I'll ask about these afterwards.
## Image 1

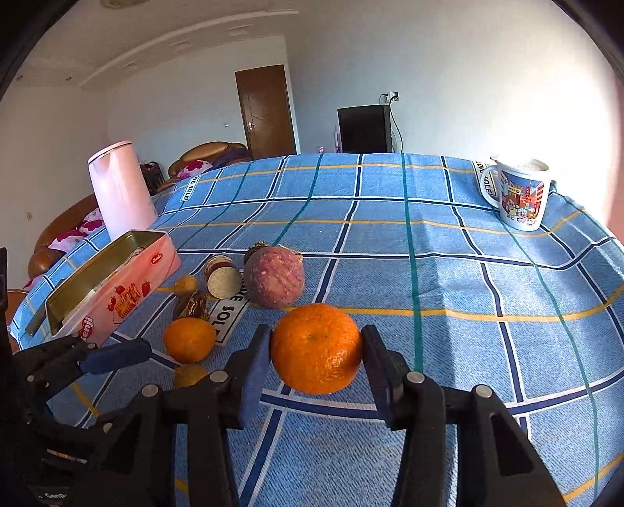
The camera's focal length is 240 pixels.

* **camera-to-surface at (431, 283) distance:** 18.8 cm.
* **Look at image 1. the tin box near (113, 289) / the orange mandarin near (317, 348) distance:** 23.1 cm.
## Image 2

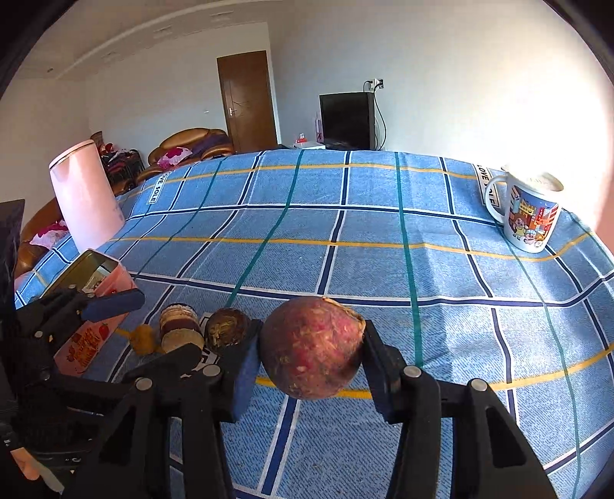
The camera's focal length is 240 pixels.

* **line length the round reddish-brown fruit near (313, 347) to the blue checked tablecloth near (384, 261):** 15.5 cm.
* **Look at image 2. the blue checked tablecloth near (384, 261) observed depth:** 22.0 cm.
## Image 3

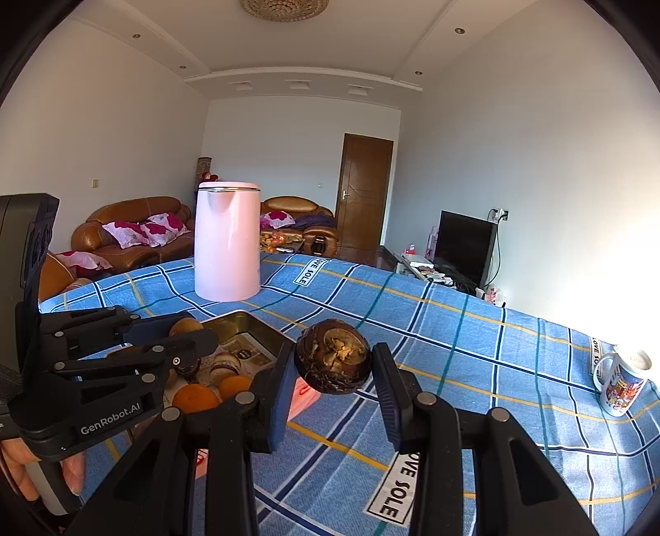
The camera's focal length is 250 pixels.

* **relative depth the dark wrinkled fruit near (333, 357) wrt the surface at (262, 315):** -29.4 cm.
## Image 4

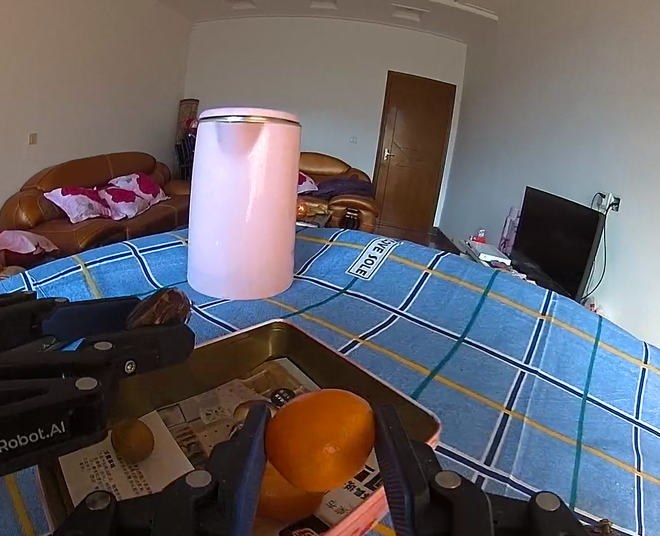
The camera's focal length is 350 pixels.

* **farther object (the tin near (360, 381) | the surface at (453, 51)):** The surface at (453, 51).
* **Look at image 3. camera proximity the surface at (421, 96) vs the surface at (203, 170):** The surface at (421, 96).
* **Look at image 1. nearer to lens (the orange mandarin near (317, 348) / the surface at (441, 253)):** The orange mandarin near (317, 348).
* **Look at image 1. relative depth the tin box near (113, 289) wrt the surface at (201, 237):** -14.2 cm.
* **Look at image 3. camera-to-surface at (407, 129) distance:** 342.1 cm.
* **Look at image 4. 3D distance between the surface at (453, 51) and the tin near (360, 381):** 474.9 cm.
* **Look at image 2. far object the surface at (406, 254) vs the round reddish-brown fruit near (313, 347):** The surface at (406, 254).
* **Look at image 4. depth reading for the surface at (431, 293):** 40.0 cm.
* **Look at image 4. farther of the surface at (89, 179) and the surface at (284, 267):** The surface at (89, 179).
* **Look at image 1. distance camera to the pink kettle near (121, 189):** 36.3 cm.
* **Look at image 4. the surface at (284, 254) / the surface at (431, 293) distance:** 18.0 cm.
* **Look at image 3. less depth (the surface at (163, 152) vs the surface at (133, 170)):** The surface at (133, 170).
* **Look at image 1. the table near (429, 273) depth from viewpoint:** 19.7 cm.
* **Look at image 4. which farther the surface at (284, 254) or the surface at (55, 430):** The surface at (284, 254).
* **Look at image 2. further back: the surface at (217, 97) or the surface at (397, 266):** The surface at (217, 97).
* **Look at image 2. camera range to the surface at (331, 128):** 175.1 cm.
